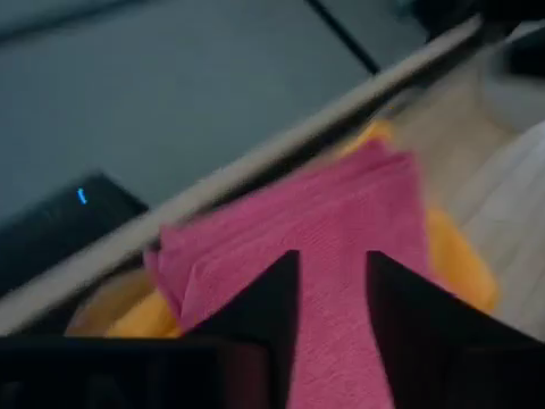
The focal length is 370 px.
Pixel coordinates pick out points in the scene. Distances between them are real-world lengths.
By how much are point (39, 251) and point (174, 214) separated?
1.323ft

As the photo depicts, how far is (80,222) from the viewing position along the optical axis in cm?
58.7

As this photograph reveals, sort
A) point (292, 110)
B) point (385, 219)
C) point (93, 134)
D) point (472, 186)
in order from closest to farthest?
point (385, 219), point (472, 186), point (93, 134), point (292, 110)

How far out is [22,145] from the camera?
1.09 meters

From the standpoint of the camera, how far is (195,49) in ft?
4.51

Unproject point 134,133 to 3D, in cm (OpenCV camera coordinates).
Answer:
(-42.6, -22.1, 118.8)

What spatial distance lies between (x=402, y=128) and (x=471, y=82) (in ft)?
0.45

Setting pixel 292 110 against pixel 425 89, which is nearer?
pixel 425 89

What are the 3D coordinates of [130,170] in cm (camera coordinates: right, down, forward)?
(-42.1, -10.0, 113.7)

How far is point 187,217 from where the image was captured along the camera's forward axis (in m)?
0.26

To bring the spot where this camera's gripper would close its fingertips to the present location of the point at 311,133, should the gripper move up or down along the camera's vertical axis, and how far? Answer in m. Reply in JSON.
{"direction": "up", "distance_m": 0.081}

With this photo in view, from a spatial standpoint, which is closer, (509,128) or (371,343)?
(371,343)

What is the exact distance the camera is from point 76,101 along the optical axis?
3.883ft

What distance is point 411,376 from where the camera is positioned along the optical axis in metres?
0.07

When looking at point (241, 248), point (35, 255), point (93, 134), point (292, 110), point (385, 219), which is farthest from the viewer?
point (292, 110)

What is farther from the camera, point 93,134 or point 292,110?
point 292,110

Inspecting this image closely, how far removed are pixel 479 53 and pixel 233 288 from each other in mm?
449

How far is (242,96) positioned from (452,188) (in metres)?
1.10

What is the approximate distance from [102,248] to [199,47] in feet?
4.27

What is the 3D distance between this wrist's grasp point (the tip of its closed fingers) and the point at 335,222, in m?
0.09

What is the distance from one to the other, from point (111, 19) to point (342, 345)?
58.15 inches

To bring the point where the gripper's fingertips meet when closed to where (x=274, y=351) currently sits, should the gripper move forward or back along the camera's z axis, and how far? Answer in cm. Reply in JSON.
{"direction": "back", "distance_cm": 4.8}

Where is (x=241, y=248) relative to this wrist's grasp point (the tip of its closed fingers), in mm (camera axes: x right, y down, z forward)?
(-34, 0, 62)

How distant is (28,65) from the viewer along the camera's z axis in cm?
118.9

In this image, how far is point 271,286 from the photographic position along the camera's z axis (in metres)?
0.08

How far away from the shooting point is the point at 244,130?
4.230 feet

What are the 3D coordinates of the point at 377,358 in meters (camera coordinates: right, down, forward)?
(0.056, 0.082, 0.191)
